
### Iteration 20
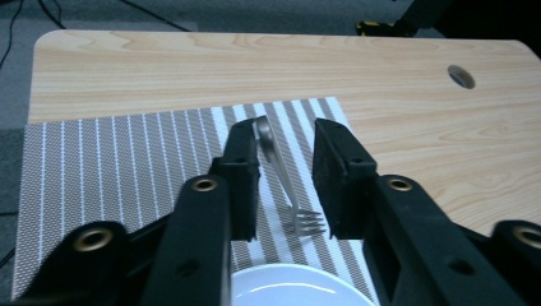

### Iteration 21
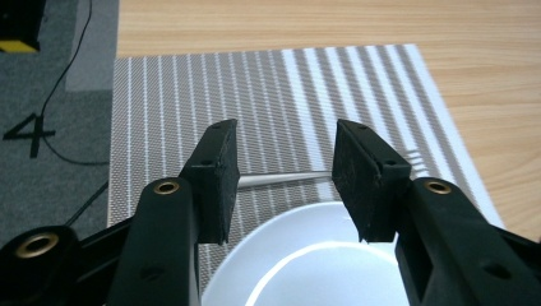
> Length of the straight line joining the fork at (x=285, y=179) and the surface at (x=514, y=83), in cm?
I'd say 27.9 cm.
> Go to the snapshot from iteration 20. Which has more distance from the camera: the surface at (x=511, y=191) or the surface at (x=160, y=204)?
The surface at (x=511, y=191) is farther.
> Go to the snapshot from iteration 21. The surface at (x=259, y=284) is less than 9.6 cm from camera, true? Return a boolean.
false
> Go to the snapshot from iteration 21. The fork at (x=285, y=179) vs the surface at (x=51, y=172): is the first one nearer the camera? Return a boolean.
true
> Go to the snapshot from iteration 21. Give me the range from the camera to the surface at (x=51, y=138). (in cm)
The camera is 87.5 cm from the surface at (x=51, y=138).
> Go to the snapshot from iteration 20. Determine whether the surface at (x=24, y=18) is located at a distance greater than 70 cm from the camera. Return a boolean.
true
